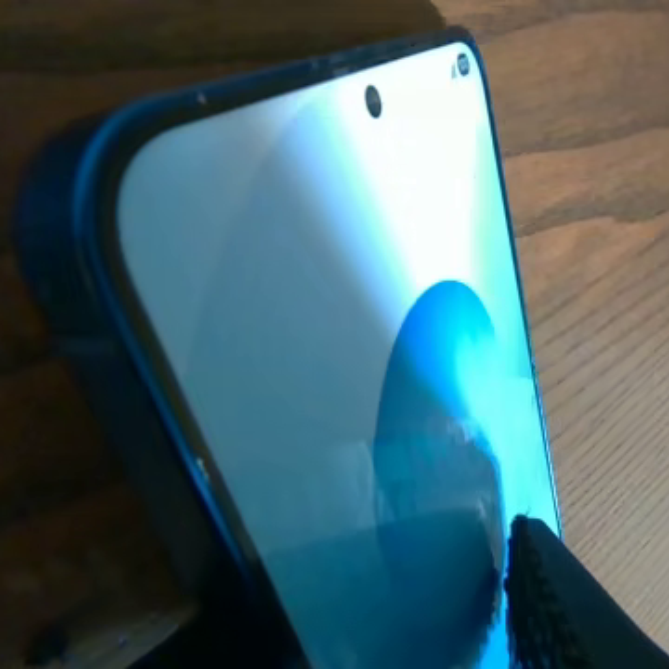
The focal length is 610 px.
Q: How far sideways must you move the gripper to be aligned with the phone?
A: 1.5 centimeters to the left to line up with the phone.
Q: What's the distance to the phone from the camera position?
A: About 6.3 centimeters.
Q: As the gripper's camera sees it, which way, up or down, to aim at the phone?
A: Looks like up.
